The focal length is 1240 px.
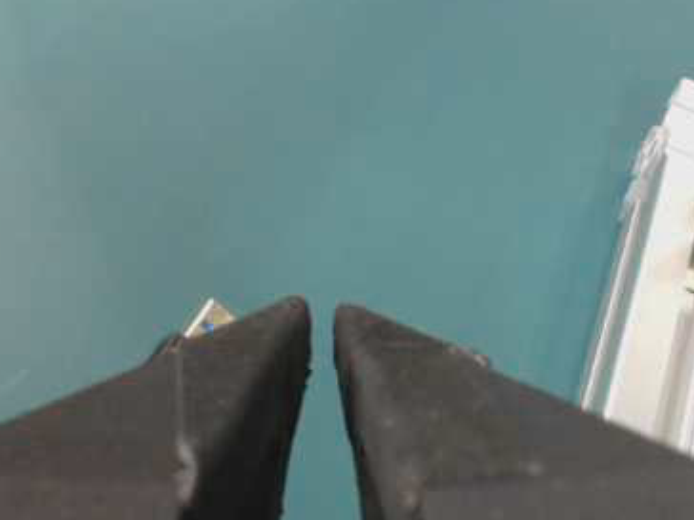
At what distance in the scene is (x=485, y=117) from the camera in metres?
0.32

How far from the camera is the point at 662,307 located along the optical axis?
0.860 ft

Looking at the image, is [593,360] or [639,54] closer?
[593,360]

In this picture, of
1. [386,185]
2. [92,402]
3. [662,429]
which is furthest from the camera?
[386,185]

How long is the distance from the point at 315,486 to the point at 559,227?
0.10m

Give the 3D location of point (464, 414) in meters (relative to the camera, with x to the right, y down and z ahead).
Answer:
(0.009, 0.012, 0.096)

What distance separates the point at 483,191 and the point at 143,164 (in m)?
0.08

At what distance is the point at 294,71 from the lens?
0.32m

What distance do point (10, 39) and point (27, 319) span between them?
85 mm

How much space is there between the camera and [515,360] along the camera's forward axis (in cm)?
27.5

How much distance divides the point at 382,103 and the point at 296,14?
0.123 ft

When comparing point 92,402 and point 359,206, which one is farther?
point 359,206

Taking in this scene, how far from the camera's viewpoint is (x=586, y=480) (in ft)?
0.26

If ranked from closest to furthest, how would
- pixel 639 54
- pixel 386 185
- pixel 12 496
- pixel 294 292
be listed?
1. pixel 12 496
2. pixel 294 292
3. pixel 386 185
4. pixel 639 54

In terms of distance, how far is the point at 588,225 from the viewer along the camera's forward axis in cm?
30.7

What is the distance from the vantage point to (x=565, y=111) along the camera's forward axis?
332 mm

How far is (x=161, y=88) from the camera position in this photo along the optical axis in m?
0.31

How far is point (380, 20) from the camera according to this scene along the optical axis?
1.113 ft

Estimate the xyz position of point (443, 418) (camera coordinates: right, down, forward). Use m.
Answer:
(0.007, 0.012, 0.095)

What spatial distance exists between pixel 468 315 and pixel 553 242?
3.5cm

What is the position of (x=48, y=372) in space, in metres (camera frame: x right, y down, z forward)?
(-0.060, 0.023, 0.249)

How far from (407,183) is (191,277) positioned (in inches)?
2.44

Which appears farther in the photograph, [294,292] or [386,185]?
[386,185]
